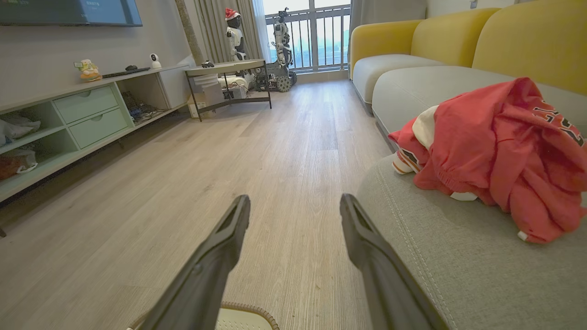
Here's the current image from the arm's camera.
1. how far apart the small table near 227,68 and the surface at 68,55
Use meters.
Best guess: 1.14 m.
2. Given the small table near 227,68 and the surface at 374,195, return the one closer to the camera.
Closer: the surface at 374,195
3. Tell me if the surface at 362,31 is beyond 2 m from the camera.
Yes.
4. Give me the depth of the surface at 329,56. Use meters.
It's about 3.55 m away.
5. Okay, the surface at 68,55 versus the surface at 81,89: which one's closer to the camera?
Looks like the surface at 81,89.
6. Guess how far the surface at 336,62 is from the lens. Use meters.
Somewhere near 3.57 m.
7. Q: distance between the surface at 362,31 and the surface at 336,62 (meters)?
It's about 1.10 m.
